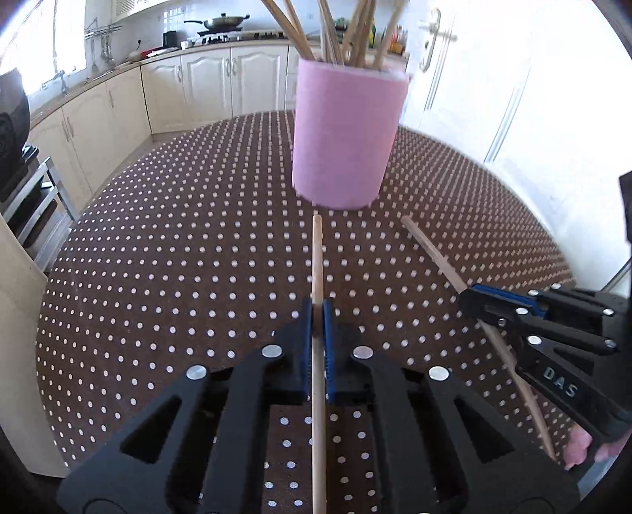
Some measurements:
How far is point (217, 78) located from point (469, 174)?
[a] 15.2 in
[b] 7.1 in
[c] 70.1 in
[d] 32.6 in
c

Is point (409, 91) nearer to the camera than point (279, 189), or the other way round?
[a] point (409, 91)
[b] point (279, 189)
b

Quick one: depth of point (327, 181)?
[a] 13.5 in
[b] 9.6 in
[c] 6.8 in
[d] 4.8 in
c

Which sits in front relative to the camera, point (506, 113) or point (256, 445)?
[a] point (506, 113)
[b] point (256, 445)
b

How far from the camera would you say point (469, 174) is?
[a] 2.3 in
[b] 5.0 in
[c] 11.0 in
c

